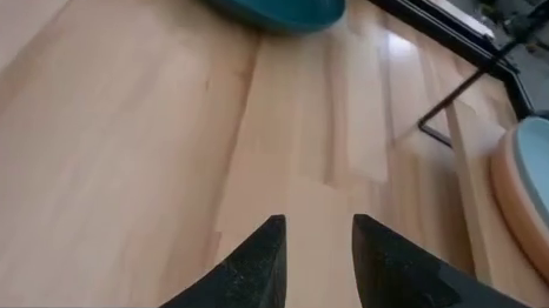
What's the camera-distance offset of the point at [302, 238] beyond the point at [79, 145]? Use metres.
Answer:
0.034
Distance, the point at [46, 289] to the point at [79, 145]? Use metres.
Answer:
0.078
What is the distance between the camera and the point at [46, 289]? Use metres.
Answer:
0.169
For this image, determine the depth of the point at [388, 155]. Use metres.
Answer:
0.339
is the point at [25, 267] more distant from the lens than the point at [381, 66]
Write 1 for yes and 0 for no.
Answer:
0
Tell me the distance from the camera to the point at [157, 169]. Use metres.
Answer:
0.226
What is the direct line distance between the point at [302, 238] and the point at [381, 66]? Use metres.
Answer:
0.255
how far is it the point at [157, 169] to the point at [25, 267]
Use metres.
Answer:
0.081
